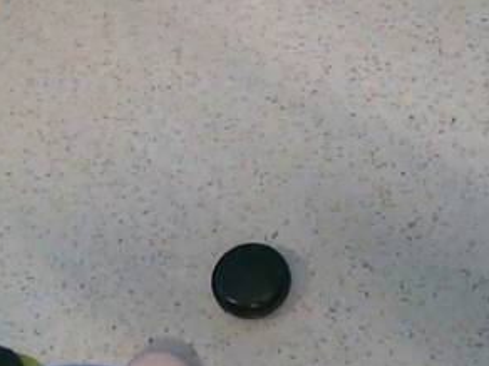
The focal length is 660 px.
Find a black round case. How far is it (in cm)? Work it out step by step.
Pixel: (252, 279)
Edge pixels: (211, 280), (290, 280)
Size in pixels = 290 - 211 = 79 px
True size ~ 4.8 cm
Depth = focal length * true size / size in pixels = 660 * 4.8 / 79 = 40.1 cm
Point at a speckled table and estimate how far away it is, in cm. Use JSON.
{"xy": [466, 117], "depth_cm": 43.3}
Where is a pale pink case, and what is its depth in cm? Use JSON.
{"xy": [168, 365], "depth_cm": 38.7}
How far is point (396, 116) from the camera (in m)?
0.447
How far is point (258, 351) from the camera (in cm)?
39.6
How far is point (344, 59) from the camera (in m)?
0.481
